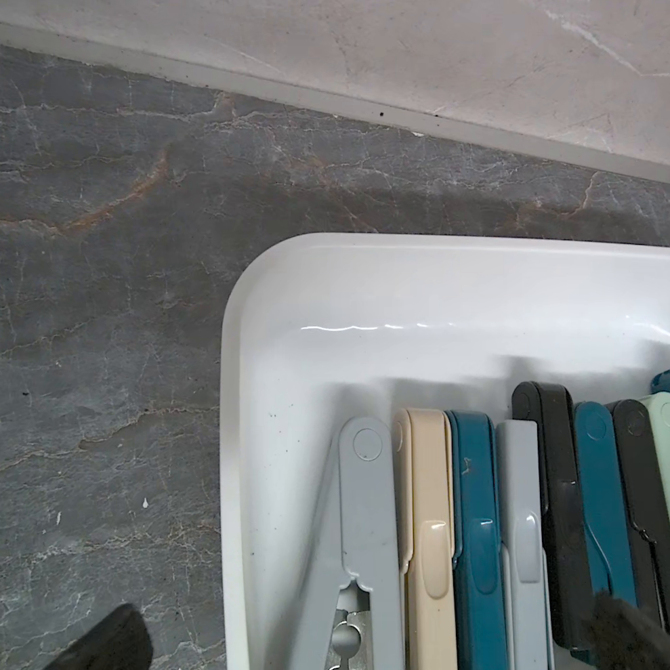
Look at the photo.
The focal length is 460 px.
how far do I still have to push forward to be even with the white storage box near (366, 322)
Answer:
209 mm.
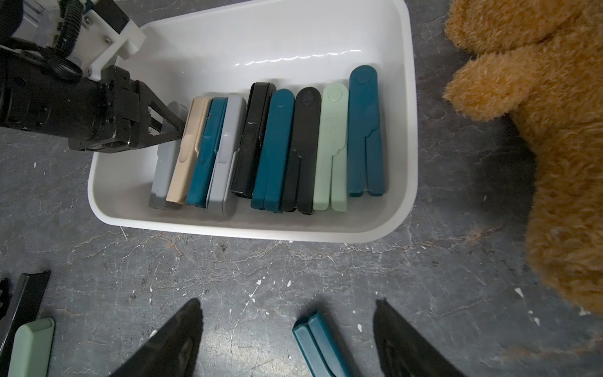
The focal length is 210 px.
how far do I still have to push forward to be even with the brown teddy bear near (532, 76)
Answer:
139 mm.
